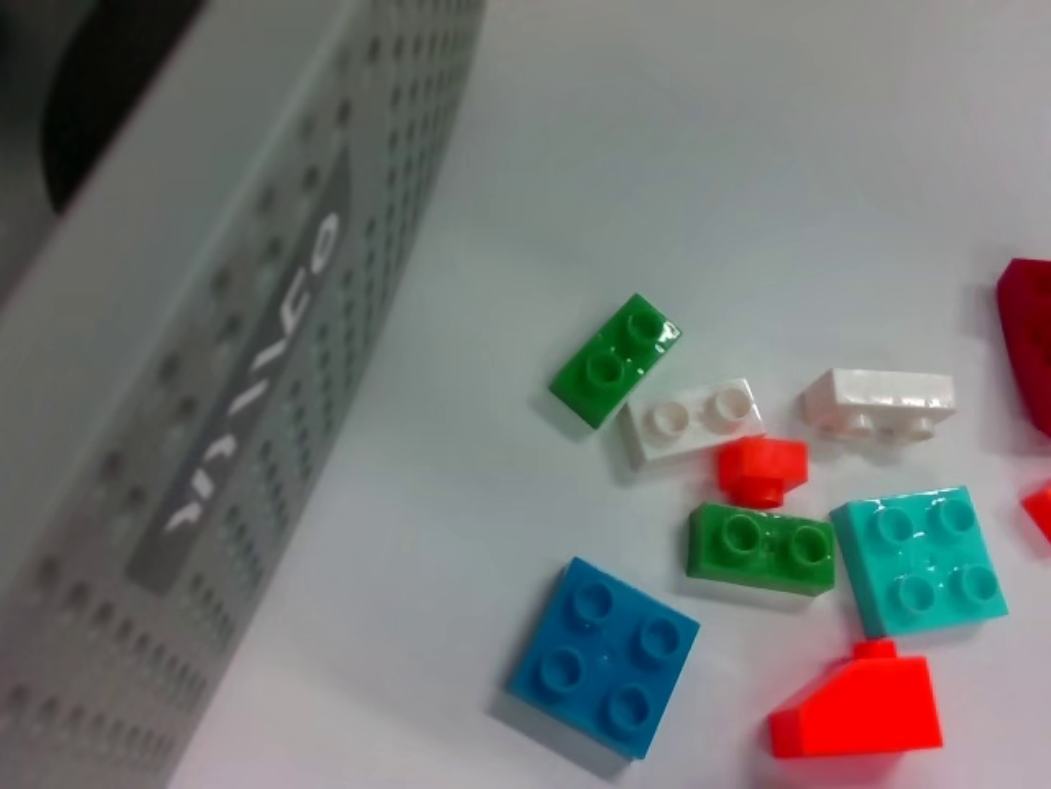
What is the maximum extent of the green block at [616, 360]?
0.032 m
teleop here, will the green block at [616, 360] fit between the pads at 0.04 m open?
Yes
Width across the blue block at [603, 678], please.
0.031 m
